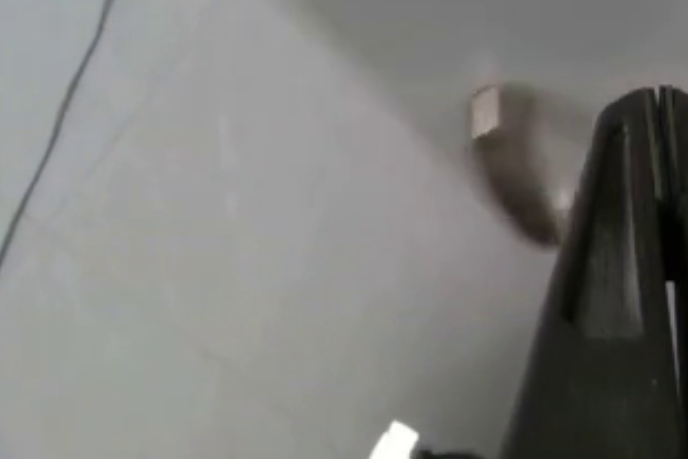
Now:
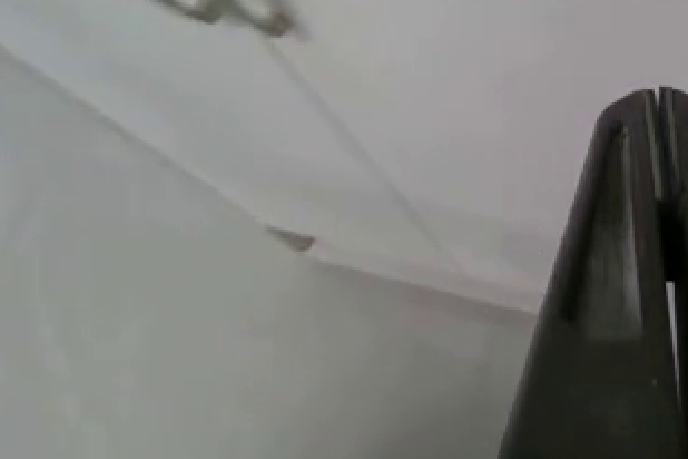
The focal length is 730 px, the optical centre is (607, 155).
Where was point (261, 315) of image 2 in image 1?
[424, 160]
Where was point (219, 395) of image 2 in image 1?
[370, 228]
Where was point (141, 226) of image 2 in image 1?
[325, 40]
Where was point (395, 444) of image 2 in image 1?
[532, 328]
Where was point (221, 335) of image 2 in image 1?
[382, 169]
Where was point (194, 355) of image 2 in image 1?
[353, 182]
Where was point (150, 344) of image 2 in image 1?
[314, 159]
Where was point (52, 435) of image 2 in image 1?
[213, 221]
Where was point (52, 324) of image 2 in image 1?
[229, 115]
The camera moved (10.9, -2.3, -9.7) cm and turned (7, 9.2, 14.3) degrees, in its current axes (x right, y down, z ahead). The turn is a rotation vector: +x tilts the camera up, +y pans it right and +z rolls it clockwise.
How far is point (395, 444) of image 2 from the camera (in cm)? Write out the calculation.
Same point in image 1: (532, 328)
Lens distortion: small
Corrected for the turn = (532, 328) rotated by (-7, -9.2, -14.3) degrees = (467, 460)
Shift in x = 467 - 395 = 72 px
Pixels from centre = 467 - 607 = -140 px
Depth = (focal length * move right - pixels from centre * move ahead) / shift = (730 * 10.9 - (-140) * (-9.7)) / 72 = (7957 - 1358) / 72 = 6599 / 72 = 91.7 cm
